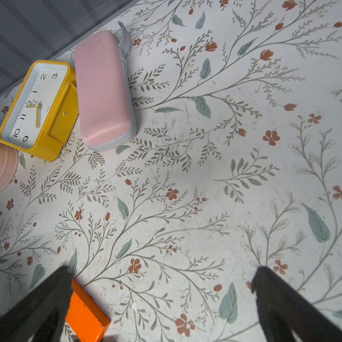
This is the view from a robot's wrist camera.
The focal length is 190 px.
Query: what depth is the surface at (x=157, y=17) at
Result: Close to 32.1 centimetres.
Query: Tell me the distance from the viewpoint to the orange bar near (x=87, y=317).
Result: I'd say 21.5 centimetres.
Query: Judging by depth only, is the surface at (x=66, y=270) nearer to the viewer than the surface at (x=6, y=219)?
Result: Yes.
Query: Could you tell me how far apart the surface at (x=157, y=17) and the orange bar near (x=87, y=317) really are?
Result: About 41.6 centimetres.
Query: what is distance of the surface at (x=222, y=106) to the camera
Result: Roughly 24.8 centimetres from the viewpoint.
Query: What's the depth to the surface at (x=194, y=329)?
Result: 19.7 centimetres or so.
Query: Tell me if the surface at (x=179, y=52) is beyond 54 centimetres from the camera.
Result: No.
